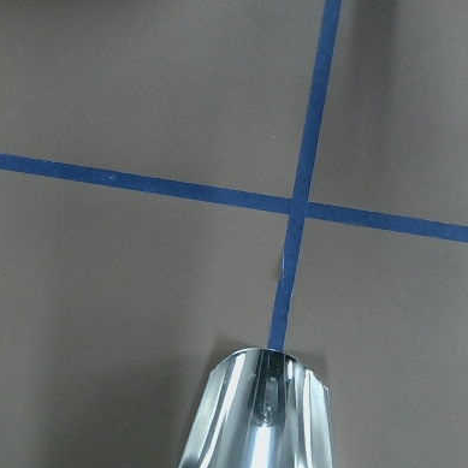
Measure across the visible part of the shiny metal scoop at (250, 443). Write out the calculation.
Physical size ≈ 8.4 cm
Edges: (187, 443), (330, 443)
Apparent size = 330 - 187 = 143 px
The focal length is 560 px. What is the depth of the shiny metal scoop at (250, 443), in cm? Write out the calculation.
Depth = focal length · physical size / apparent size = 560 · 8.4 / 143 = 32.9 cm
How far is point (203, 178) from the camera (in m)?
0.35
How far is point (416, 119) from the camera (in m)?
0.34
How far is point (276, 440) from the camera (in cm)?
32.3
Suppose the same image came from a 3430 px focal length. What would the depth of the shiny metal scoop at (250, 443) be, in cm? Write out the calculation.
Depth = focal length · physical size / apparent size = 3430 · 8.4 / 143 = 201.5 cm
